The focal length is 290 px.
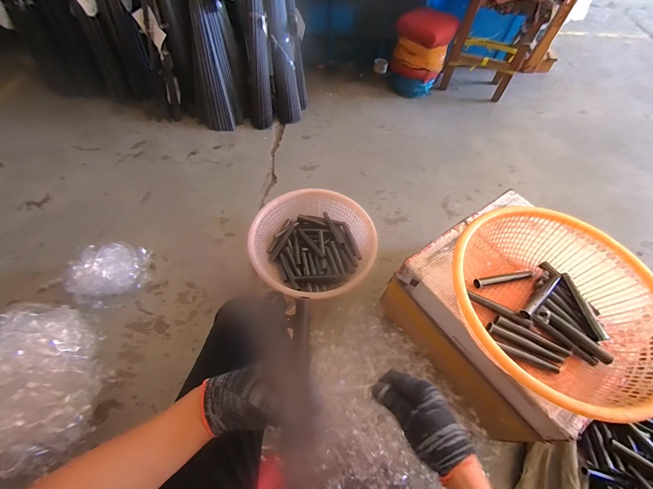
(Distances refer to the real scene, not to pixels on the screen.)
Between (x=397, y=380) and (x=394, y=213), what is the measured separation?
860 millimetres

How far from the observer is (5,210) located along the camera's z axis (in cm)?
103.4

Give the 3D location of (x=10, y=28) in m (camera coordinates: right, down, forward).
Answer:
(-1.322, -0.902, 1.216)

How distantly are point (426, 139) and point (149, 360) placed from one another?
1.41 meters

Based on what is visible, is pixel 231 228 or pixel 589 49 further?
pixel 589 49

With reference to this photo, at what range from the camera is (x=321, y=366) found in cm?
73.8

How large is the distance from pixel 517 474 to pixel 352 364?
487 mm

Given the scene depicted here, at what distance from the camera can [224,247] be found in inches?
40.39

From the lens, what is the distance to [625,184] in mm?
1278

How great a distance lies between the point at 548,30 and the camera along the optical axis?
152.9cm

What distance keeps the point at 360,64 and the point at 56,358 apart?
1811mm

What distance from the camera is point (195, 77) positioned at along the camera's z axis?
128.1cm

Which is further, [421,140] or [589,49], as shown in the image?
[589,49]

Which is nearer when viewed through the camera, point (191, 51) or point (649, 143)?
point (191, 51)

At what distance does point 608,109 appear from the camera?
5.156 feet

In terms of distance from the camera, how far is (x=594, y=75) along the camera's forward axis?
5.914 ft

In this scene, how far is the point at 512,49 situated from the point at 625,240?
1.01 meters

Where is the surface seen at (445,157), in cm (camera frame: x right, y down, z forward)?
(54.3, -40.1, 133.5)

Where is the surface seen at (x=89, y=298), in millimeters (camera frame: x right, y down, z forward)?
(-683, 154, 838)

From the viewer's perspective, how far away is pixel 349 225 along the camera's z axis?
1.05m

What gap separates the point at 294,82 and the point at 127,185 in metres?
0.83

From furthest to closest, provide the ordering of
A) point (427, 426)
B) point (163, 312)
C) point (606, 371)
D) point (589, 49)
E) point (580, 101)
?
point (589, 49) > point (580, 101) > point (163, 312) > point (606, 371) > point (427, 426)

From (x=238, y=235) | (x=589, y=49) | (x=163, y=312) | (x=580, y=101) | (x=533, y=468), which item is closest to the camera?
(x=533, y=468)
